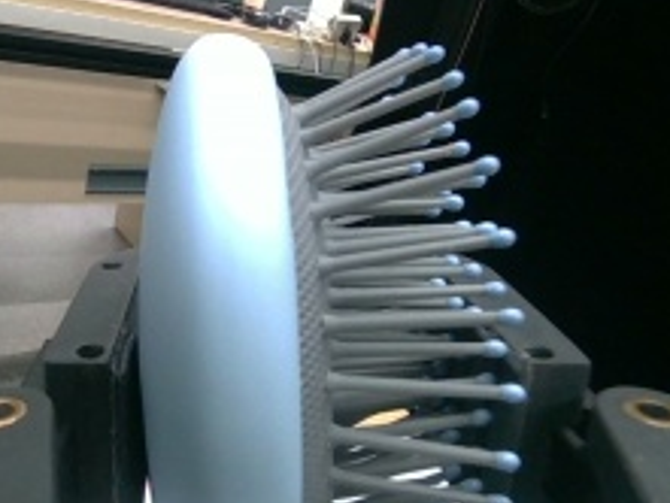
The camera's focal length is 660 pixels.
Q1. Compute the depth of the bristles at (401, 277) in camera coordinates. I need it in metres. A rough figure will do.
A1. 0.10 metres

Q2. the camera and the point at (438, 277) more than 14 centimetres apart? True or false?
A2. false

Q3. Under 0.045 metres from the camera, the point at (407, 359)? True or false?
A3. false

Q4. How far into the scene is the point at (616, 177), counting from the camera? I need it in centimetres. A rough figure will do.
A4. 131 centimetres

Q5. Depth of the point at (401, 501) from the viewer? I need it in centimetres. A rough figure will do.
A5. 8 centimetres

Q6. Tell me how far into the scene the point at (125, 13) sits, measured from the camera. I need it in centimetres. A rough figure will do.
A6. 120 centimetres

